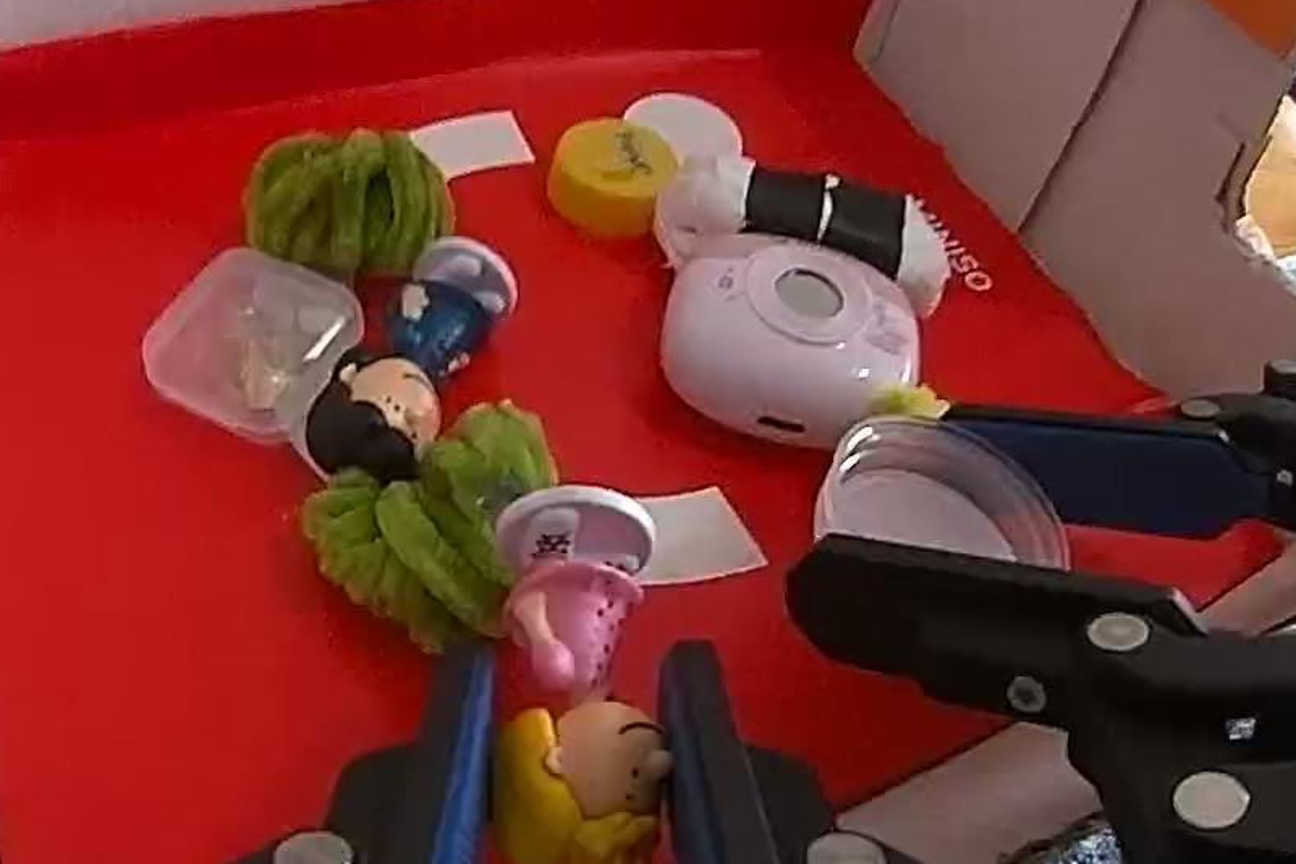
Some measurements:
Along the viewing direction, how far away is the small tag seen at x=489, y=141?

Somewhere near 23.5 cm.

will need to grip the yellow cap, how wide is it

Something like 2.5 cm.

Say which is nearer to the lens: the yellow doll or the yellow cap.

Should be the yellow doll.

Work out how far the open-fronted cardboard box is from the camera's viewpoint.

Depth: 22.2 cm.

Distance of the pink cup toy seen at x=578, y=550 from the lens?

It's about 12.5 cm away.

